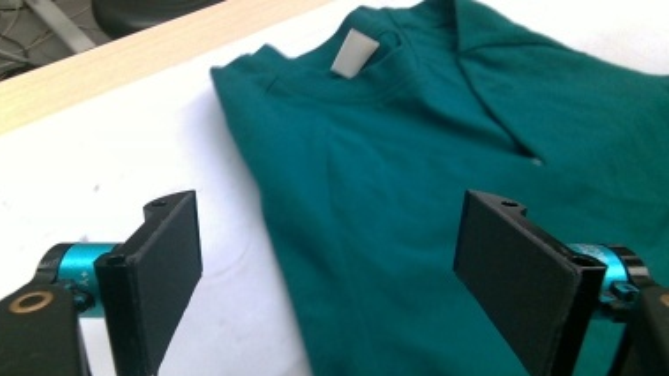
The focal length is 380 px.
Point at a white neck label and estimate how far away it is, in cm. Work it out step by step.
Position in the image: (353, 55)
Opposite edges: (342, 76), (364, 36)
Size in pixels = √((364 − 342)² + (76 − 36)²) = 46 px
Real size ≈ 2.8 cm
Distance = focal length × real size / size in pixels = 380 × 2.8 / 46 = 23.1 cm
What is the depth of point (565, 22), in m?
0.315
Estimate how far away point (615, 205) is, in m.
0.201
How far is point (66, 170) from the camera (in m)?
0.205
